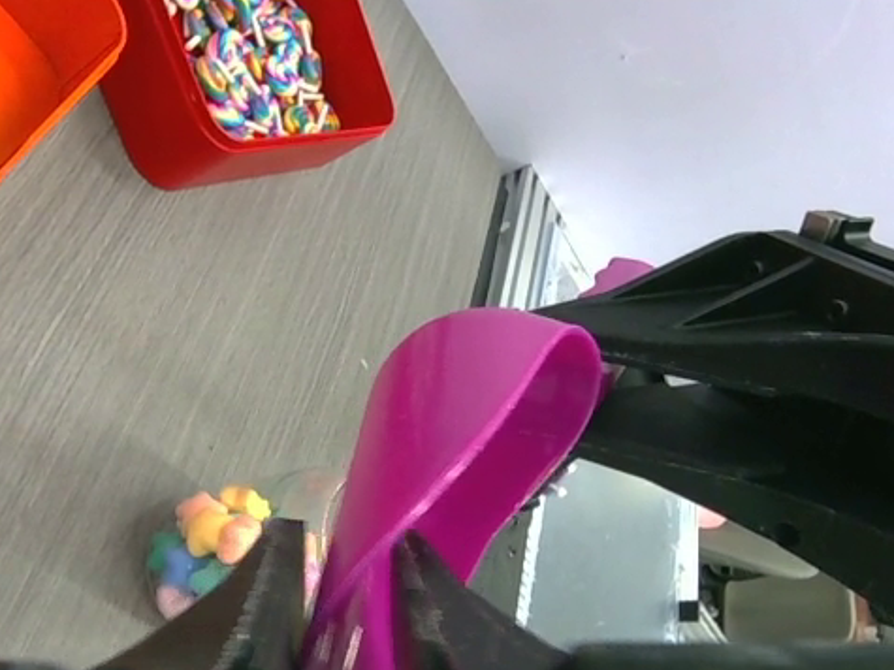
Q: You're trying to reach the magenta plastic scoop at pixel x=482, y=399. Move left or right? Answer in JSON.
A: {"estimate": "right"}
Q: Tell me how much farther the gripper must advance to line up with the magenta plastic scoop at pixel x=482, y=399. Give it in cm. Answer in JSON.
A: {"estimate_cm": 1.2}
